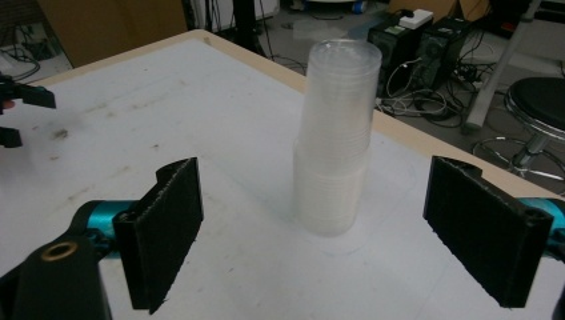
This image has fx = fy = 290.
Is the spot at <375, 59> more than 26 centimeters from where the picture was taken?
No
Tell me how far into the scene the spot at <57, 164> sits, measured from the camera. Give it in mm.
386 millimeters
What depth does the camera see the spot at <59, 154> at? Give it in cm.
40.1 centimeters
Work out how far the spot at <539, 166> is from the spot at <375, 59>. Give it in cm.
132.3 centimeters
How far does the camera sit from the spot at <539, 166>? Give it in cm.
112.2 centimeters
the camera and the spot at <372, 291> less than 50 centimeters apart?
Yes
